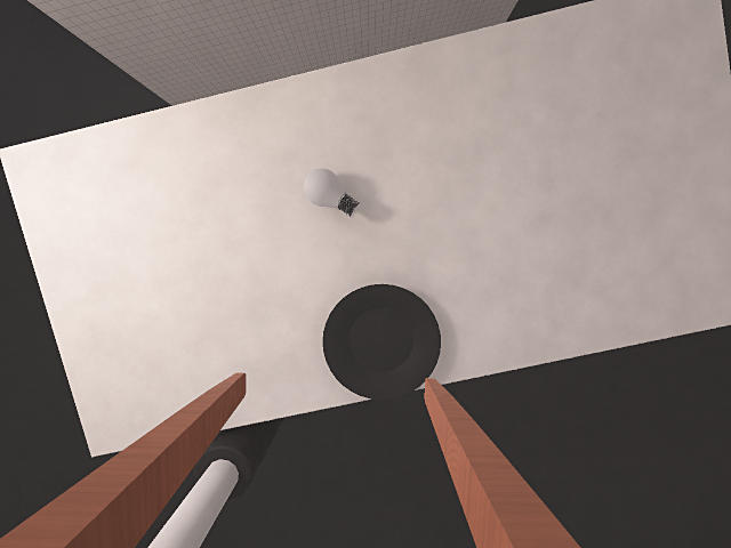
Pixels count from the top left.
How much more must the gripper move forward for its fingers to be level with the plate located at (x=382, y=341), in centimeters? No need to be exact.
It's 33 cm.
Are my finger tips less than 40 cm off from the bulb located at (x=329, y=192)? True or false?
true
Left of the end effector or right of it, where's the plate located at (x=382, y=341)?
Right.
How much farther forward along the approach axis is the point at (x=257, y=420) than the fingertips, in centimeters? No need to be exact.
Looks like 33 cm.
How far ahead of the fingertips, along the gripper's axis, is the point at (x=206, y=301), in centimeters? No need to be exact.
The point at (x=206, y=301) is 34 cm ahead.
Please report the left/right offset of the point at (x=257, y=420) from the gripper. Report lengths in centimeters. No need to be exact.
Approximately 16 cm to the left.
